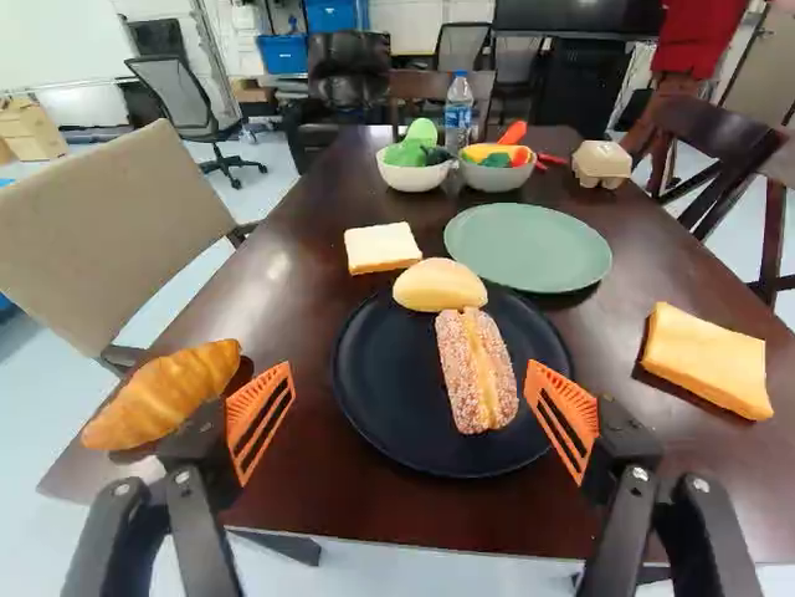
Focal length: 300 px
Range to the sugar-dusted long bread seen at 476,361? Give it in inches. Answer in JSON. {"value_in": 10.4}
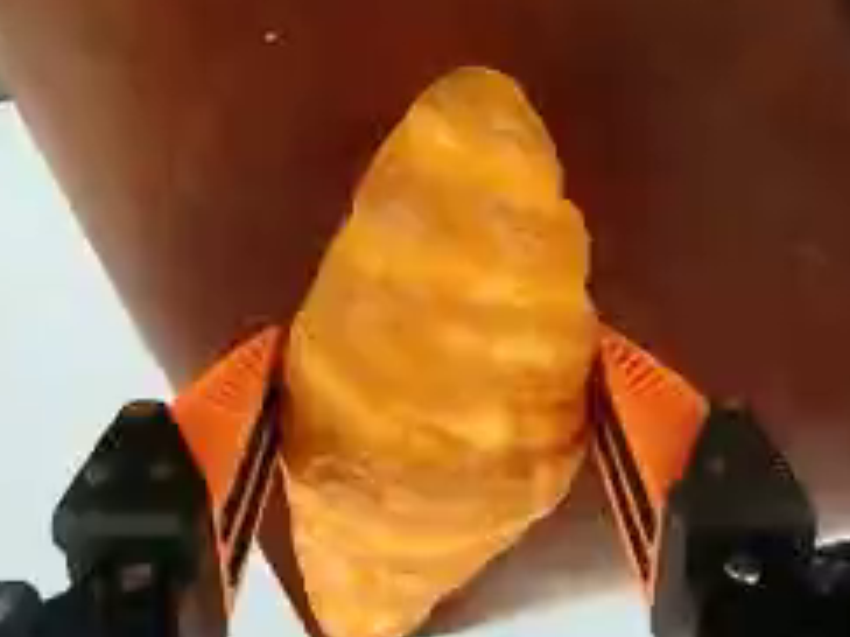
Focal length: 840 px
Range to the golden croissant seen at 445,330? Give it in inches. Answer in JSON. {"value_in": 6.3}
